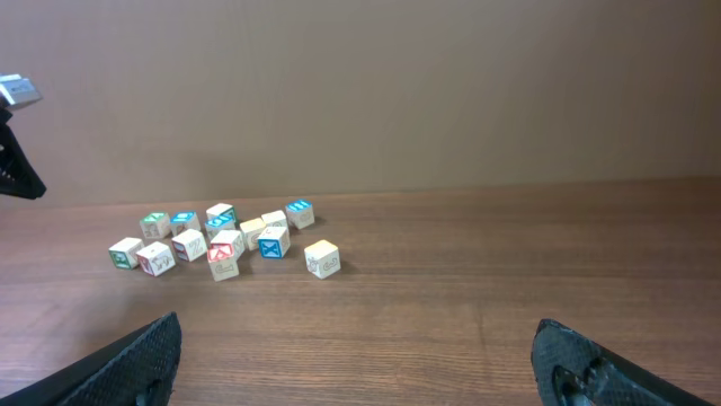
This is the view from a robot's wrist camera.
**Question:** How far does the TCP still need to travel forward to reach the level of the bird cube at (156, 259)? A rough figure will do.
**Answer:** 309mm.

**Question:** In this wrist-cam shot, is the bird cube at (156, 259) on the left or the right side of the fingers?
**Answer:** Left.

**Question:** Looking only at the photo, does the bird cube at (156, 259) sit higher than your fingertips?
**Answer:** Yes.

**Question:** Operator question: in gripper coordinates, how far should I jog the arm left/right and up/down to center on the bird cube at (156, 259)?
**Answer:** Left by 253mm, down by 183mm.

